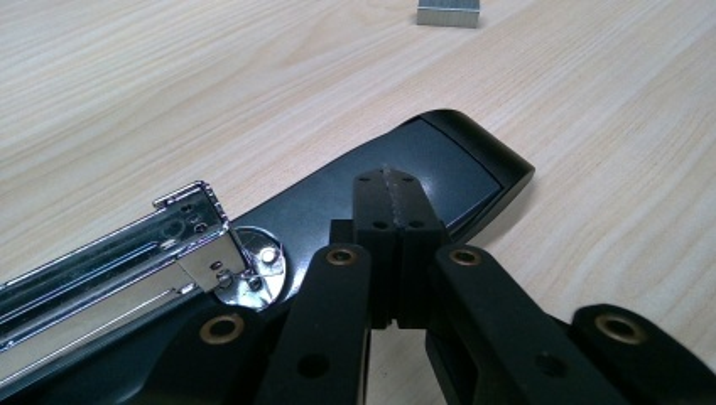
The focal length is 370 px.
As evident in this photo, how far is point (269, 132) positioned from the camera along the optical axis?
0.531 feet

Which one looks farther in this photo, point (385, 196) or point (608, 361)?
point (385, 196)

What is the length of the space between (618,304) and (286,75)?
0.169m

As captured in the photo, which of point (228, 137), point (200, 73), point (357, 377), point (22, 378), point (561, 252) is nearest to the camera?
point (357, 377)

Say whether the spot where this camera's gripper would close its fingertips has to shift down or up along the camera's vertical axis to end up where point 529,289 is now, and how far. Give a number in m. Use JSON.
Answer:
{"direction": "down", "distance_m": 0.021}

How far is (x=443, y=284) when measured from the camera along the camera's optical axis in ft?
0.226

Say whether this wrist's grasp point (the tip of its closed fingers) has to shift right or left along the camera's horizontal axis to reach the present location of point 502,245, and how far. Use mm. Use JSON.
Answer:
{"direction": "right", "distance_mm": 39}

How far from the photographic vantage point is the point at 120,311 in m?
0.079

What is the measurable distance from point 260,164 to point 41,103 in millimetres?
129

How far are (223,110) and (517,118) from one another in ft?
0.439

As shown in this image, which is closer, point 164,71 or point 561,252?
point 561,252

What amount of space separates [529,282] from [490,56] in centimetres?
12.4

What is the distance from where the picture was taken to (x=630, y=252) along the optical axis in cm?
12.0

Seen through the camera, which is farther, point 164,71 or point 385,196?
point 164,71

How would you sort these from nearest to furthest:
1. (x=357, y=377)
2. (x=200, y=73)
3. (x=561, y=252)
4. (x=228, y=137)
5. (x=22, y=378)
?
(x=357, y=377) < (x=22, y=378) < (x=561, y=252) < (x=228, y=137) < (x=200, y=73)

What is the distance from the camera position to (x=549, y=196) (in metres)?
0.134

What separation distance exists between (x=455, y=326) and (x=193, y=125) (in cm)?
14.9

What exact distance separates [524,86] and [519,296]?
14.0 centimetres

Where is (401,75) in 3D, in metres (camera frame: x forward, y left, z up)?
(0.182, -0.022, 0.063)

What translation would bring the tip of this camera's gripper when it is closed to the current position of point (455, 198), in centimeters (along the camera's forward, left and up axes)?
(0.3, -2.0, 0.8)

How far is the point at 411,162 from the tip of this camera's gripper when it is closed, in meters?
0.025

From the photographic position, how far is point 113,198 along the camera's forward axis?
144 mm

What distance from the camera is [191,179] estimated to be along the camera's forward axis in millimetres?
148

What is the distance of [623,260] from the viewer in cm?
11.8

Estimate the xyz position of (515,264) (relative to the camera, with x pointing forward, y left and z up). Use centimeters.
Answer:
(11.9, -5.2, -2.0)

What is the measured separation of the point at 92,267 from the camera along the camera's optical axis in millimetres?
83

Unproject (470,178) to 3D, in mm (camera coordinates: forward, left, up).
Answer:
(120, -37, 8)
